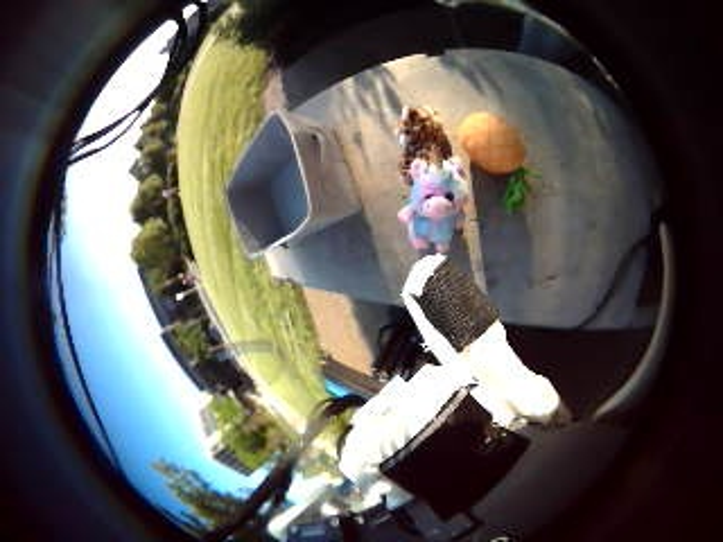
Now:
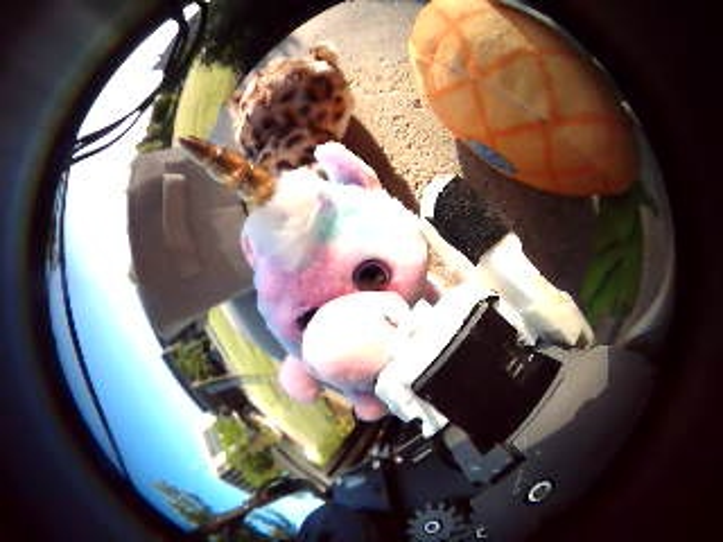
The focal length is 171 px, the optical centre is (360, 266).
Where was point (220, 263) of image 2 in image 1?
[338, 197]
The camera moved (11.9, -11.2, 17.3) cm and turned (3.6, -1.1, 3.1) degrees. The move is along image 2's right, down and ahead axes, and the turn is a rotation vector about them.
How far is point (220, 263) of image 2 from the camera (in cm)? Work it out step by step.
Match in image 1: (338, 197)
Lens distortion: too large to triangulate
Estimated depth ≈ 16.4 cm
